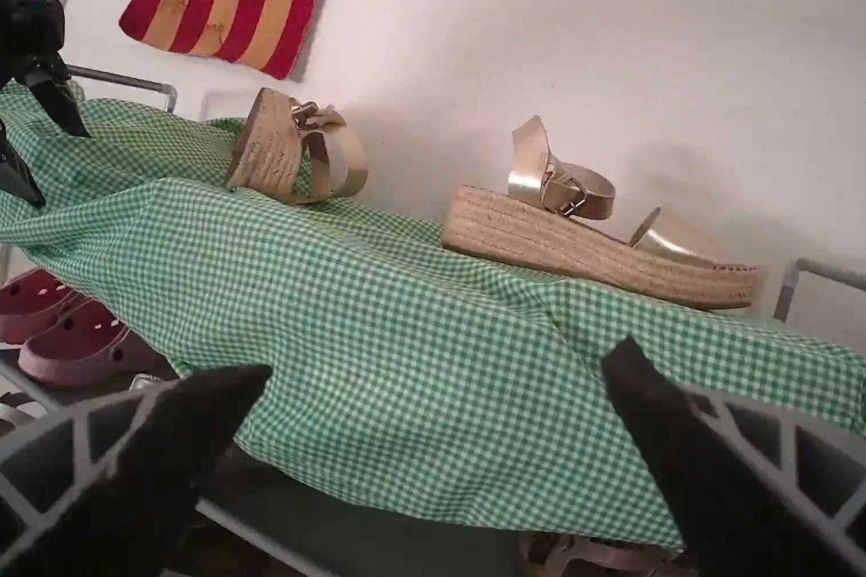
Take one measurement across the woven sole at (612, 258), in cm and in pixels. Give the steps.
Actual size: about 24.2 cm
Edge pixels: (447, 214), (754, 297)
Apparent size = sqrt((754 - 447)^2 + (297 - 214)^2) = 318 px
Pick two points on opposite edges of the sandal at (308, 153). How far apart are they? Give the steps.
Actual size: about 12.8 cm
Edge pixels: (240, 135), (367, 169)
Apparent size = sqrt((367 - 240)^2 + (169 - 135)^2) = 131 px
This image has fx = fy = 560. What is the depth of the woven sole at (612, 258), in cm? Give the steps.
Depth = focal length * actual size / apparent size = 560 * 24.2 / 318 = 42.6 cm
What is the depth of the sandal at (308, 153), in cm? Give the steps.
Depth = focal length * actual size / apparent size = 560 * 12.8 / 131 = 54.7 cm
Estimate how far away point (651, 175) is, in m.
0.63
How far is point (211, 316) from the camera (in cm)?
40.2
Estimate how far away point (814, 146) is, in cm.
57.1
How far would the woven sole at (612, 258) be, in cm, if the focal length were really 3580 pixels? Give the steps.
Depth = focal length * actual size / apparent size = 3580 * 24.2 / 318 = 272.4 cm
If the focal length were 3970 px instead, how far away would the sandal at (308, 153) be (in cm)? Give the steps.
Depth = focal length * actual size / apparent size = 3970 * 12.8 / 131 = 387.9 cm
